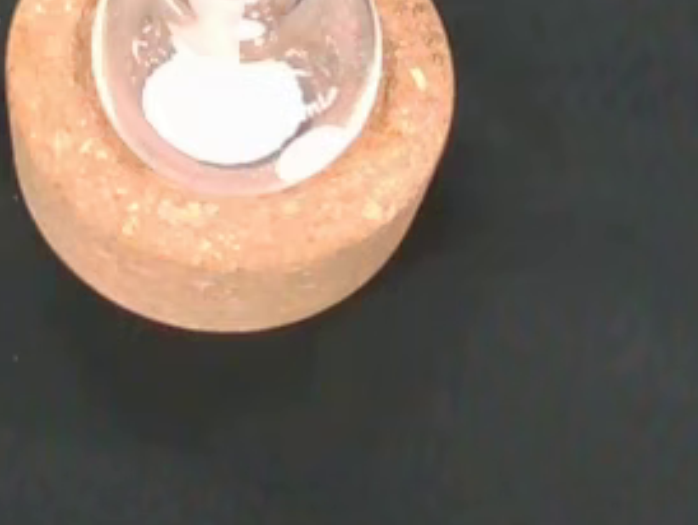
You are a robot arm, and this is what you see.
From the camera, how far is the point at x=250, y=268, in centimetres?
about 26.0 cm
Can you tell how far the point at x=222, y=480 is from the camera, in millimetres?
about 273 mm
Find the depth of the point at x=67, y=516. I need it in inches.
about 10.5 in
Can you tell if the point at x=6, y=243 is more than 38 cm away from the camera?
no
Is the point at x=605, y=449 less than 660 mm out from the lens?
yes
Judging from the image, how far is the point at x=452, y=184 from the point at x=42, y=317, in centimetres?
about 8.3 cm
